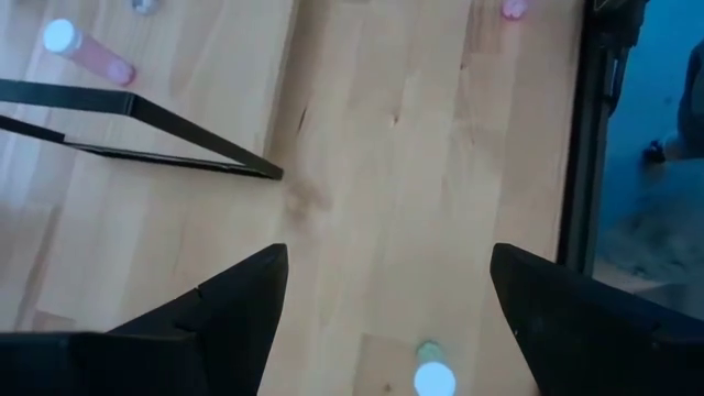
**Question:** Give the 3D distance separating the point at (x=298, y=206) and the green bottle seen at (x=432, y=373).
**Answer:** About 176 mm

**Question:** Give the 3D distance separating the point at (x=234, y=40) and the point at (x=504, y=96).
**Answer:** About 240 mm

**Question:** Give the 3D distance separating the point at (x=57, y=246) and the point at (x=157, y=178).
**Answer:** About 129 mm

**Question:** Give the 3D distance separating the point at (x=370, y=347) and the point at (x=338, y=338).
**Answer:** About 28 mm

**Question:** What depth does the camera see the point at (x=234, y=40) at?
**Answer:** About 309 mm

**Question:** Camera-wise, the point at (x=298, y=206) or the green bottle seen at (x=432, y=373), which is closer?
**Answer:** The green bottle seen at (x=432, y=373)

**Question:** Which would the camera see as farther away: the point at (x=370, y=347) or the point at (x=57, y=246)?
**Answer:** The point at (x=57, y=246)

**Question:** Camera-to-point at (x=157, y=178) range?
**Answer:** About 353 mm

